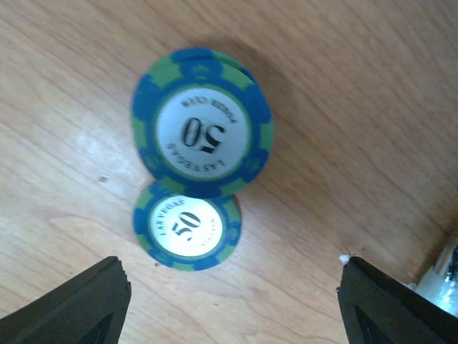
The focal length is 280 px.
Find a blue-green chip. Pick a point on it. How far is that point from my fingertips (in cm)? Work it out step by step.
Where the fingertips would meet: at (232, 271), depth ≈ 9.5 cm
Blue-green chip: at (189, 234), depth ≈ 10.2 cm
Ahead = object depth − fingertip depth = 10.2 − 9.5 = 0.7 cm
Right of the fingertips ≈ -1.5 cm
Down from the fingertips ≈ -1.1 cm
Total distance = √(ahead² + right² + down²) = √(0.7² + (-1.5)² + (-1.1)²) = 2.0 cm
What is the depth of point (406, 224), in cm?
10.1
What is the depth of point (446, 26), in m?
0.079
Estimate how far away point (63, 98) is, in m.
0.090
